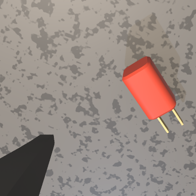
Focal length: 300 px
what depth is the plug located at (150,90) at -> That's 0.211 m.
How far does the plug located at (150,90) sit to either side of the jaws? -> It comes to 0.011 m to the right.
